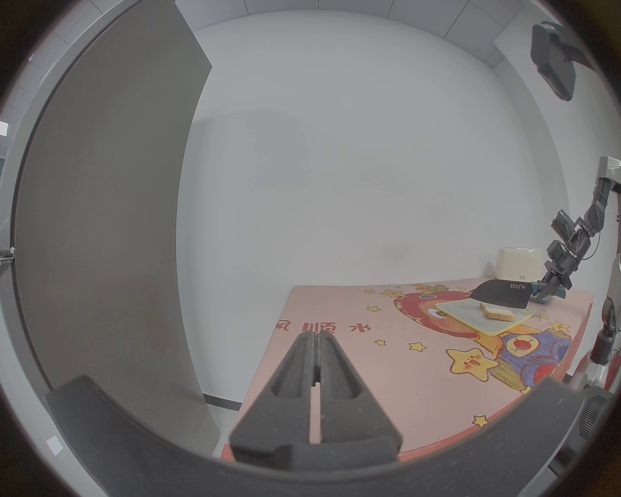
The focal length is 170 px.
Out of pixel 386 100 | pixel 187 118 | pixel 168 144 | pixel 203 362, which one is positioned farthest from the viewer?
pixel 203 362

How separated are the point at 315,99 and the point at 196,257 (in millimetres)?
893

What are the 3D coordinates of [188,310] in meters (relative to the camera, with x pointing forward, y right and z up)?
(0.659, -0.574, -0.297)

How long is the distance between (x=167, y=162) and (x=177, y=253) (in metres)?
0.438

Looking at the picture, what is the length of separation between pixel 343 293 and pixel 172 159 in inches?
27.44

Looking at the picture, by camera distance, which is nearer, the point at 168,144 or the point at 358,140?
the point at 168,144

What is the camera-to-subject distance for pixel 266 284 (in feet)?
2.122

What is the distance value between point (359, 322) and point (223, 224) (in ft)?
2.000

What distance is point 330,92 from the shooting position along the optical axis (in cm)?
61.6

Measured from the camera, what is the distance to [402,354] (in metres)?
0.213

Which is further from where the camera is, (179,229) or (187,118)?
(179,229)

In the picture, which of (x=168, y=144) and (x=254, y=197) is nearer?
(x=168, y=144)

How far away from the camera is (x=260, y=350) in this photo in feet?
2.144

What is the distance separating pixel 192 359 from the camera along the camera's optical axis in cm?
66.7

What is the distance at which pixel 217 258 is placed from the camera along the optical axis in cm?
64.8

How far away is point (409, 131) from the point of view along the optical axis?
616mm

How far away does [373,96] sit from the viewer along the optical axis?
0.613 meters

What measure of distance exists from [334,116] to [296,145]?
22.8 cm

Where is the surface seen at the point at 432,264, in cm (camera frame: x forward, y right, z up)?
(63.4, 53.5, -7.3)

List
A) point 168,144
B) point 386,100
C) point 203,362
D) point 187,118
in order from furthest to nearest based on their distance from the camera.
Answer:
point 203,362
point 386,100
point 187,118
point 168,144

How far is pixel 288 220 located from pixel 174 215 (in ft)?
1.302

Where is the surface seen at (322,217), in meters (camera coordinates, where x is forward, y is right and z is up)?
(0.636, 0.050, 0.114)

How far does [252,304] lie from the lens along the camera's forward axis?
65.0 cm
